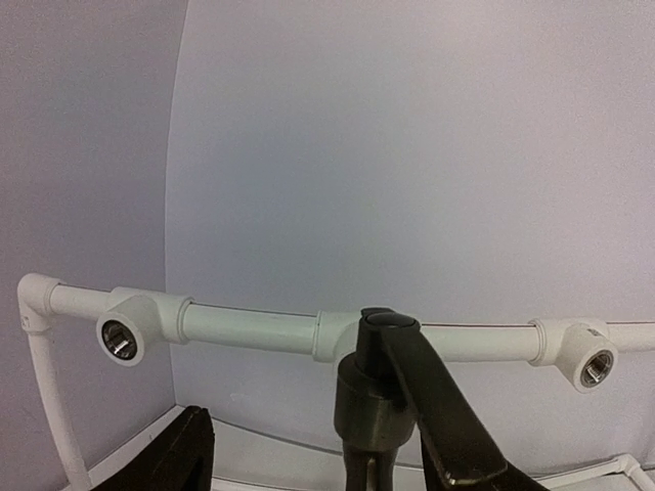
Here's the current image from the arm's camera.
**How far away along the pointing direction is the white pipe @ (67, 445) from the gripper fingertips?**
7.5 cm

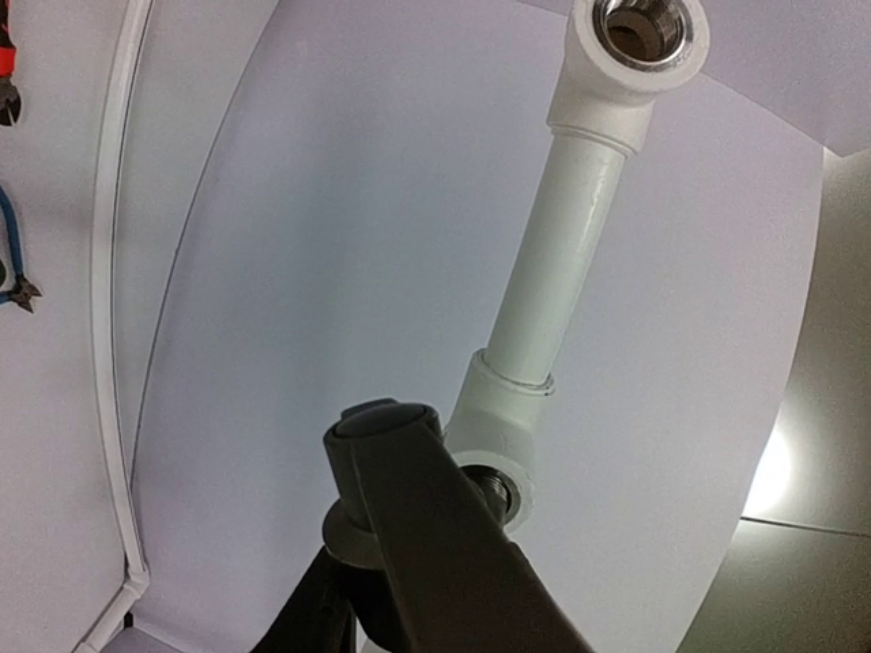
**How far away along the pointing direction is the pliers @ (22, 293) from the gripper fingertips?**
22.2 cm

